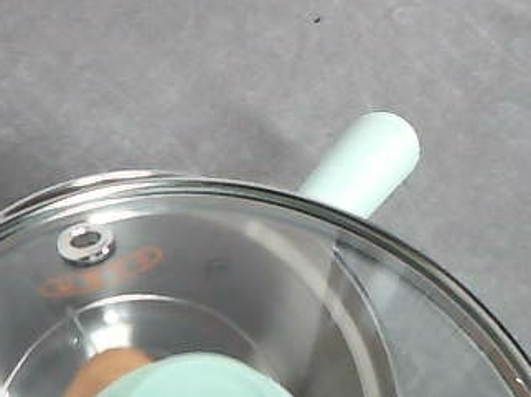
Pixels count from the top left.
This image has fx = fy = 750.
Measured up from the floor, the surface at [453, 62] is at 0.0 cm.
